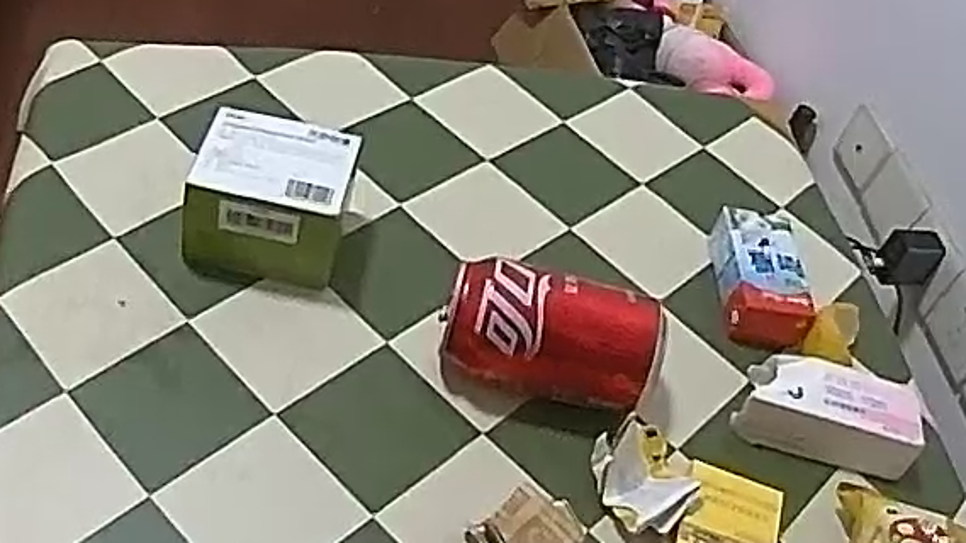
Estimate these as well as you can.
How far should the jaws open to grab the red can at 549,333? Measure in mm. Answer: 63mm
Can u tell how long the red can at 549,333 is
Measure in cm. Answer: 10.7cm
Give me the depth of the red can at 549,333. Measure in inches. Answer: 20.6in
